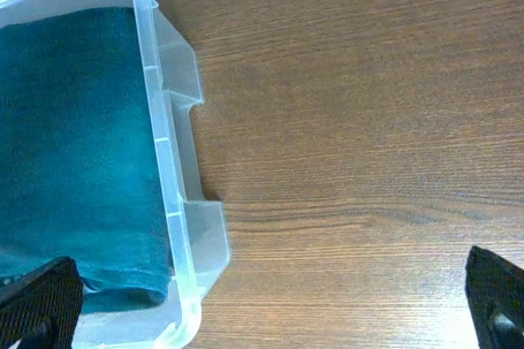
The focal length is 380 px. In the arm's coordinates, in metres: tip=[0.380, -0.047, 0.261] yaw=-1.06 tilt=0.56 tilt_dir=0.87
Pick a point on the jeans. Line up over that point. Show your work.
Jeans: at (42, 142)
Where the gripper would land: (319, 202)
Error right in the image: about -0.203 m
Error up in the image: about 0.049 m
Image right, in the arm's axes = (cos(yaw), sin(yaw)) = (cos(-1.06), sin(-1.06)) = (0.489, -0.872)
Image up, in the arm's axes = (-sin(yaw), cos(yaw)) = (0.872, 0.489)
Move = error right * image right + error up * image up = -0.203 * (0.489, -0.872) + 0.049 * (0.872, 0.489) = (-0.057, 0.201) m
Target = tip + move = (0.380, -0.047) + (-0.057, 0.201) = (0.323, 0.154) m
Length of the move = sqrt((-0.057)^2 + 0.201^2) = 0.209 m
Lined up to begin with (within 0.02 m)? 0.209 >= 0.02, so no
